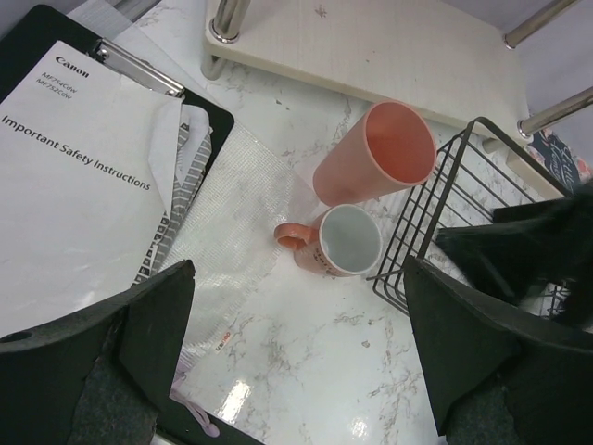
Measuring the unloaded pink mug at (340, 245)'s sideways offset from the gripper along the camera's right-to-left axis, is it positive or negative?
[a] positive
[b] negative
[b]

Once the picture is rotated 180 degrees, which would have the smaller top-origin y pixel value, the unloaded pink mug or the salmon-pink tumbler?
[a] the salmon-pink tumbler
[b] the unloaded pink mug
[b]

